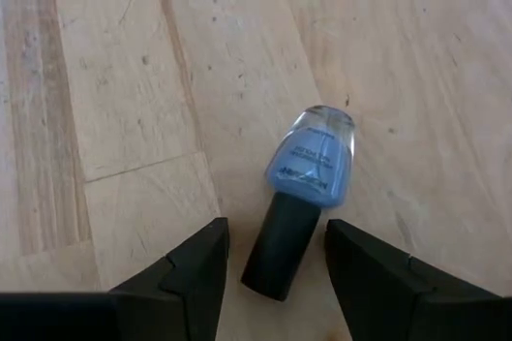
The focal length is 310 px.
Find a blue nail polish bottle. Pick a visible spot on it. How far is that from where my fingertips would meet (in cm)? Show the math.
Where the fingertips would meet: at (275, 229), depth ≈ 10.9 cm
Blue nail polish bottle: at (309, 169), depth ≈ 8.8 cm
Forward = object depth − fingertip depth = 8.8 − 10.9 = -2.1 cm
Right of the fingertips ≈ 0.7 cm
Down from the fingertips ≈ -2.1 cm
Distance = √(forward² + right² + down²) = √((-2.1)² + 0.7² + (-2.1)²) = 3.1 cm
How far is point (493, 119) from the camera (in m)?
0.101
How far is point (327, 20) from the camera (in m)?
0.108
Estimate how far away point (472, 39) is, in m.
0.105
